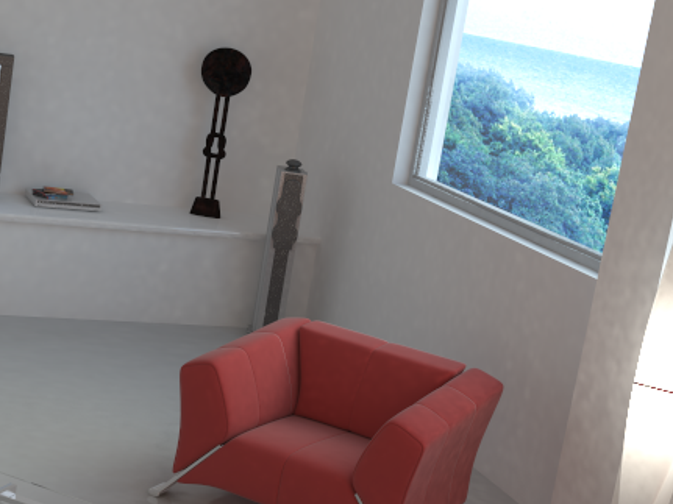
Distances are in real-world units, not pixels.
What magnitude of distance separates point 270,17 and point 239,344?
12.1ft

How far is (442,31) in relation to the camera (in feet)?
26.5

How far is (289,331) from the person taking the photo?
6.49 meters

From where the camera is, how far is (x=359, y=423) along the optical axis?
20.6 ft

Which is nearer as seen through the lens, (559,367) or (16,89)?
(559,367)

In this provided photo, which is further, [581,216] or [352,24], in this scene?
[352,24]

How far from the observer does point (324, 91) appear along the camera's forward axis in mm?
9234

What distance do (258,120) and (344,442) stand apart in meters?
3.79

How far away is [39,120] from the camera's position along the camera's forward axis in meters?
8.82

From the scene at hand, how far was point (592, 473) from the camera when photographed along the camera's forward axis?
5992 millimetres

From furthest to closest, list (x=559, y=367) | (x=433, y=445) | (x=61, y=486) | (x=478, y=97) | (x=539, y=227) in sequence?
(x=478, y=97)
(x=539, y=227)
(x=559, y=367)
(x=61, y=486)
(x=433, y=445)

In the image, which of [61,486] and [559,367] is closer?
[61,486]

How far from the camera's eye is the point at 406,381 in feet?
20.5

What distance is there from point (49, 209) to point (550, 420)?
355cm

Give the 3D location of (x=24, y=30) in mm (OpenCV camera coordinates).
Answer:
(-1981, -1409, 8641)

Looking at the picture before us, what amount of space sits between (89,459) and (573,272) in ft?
7.92

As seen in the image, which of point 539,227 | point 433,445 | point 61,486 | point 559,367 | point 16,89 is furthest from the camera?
point 16,89

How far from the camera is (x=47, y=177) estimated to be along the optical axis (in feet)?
29.3

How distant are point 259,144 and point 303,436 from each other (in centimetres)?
377

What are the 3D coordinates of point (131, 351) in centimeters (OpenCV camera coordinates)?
(-121, 59, 816)

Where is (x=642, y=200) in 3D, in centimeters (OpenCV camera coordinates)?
(125, -21, 580)

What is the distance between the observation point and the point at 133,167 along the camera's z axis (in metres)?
9.16

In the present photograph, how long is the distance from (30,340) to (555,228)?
123 inches
